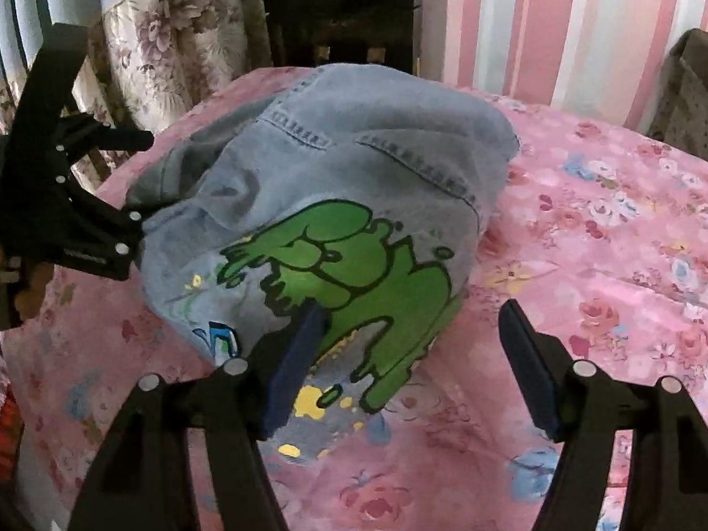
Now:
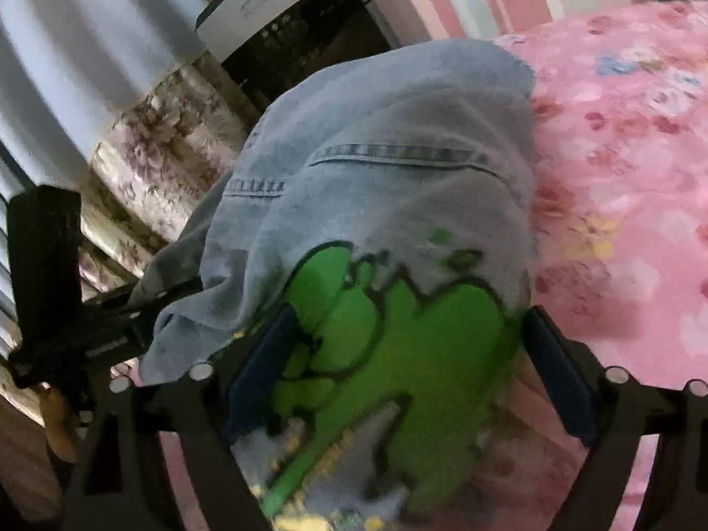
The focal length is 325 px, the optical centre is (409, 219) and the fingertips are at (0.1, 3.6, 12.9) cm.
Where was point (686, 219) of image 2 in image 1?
[575, 294]
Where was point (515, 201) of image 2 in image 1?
[477, 233]
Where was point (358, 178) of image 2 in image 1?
[388, 169]
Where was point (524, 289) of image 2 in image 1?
[462, 289]
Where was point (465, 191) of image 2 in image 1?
[456, 213]
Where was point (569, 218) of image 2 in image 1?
[499, 260]
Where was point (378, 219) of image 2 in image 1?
[394, 203]
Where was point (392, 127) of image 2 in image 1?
[424, 146]
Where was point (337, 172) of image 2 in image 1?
[375, 158]
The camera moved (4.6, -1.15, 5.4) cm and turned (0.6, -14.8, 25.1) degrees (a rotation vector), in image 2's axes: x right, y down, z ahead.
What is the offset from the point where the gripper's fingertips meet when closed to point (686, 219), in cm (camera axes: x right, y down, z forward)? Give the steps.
Same point in image 1: (575, 294)
Lens distortion: too large to triangulate
Estimated depth: about 12.0 cm
Right of the camera: about 14.0 cm
Down from the camera: about 0.0 cm
Offset = (right, down, depth) - fingertips = (14.0, 0.0, 12.0) - (0.1, 3.6, 12.9) = (13.9, -3.6, -0.9) cm
Between the fingers? no
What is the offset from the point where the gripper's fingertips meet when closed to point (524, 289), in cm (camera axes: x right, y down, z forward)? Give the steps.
Same point in image 1: (462, 289)
Lens distortion: too large to triangulate
Estimated depth: about 11.2 cm
Right of the camera: about 4.2 cm
Down from the camera: about 2.6 cm
Offset = (right, down, depth) - fingertips = (4.2, 2.6, 11.2) - (0.1, 3.6, 12.9) = (4.1, -1.0, -1.7) cm
Between the fingers? maybe
